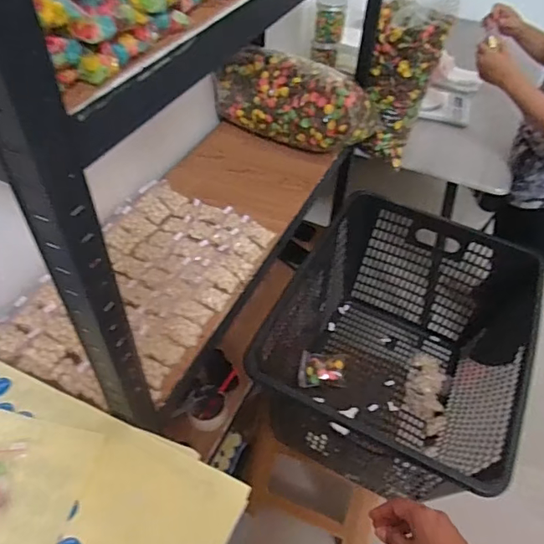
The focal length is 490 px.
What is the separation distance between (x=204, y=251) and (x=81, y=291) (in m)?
0.417

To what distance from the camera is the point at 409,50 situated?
1.004m

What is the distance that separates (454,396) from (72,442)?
78.6 centimetres

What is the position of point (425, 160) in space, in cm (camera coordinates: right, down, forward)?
(38.8, -28.3, 124.0)

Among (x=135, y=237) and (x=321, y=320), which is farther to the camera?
(x=321, y=320)

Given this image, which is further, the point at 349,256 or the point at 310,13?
the point at 310,13

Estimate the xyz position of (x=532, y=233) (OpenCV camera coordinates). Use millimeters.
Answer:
(676, -101, 1283)

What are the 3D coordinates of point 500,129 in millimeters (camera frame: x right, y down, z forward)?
(575, -359, 1240)

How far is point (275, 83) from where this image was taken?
1007 millimetres

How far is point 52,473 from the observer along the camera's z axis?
21.98 inches

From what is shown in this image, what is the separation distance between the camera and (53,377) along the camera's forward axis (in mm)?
664

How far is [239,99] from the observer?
105.3cm

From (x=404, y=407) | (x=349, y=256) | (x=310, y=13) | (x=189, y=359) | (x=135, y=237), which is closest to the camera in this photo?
(x=189, y=359)

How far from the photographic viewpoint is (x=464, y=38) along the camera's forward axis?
1477mm

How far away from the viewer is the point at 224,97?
1.067 metres

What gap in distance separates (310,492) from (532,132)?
42.86 inches

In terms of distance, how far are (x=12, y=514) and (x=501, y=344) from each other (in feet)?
3.217

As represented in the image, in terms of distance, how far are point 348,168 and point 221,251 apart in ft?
1.812

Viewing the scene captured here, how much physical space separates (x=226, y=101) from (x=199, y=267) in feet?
1.500

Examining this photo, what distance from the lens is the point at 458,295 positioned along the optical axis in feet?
3.716

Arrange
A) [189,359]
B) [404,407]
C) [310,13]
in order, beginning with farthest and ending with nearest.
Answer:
[310,13] > [404,407] > [189,359]

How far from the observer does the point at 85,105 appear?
0.344 m

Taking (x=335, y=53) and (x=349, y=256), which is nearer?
(x=349, y=256)
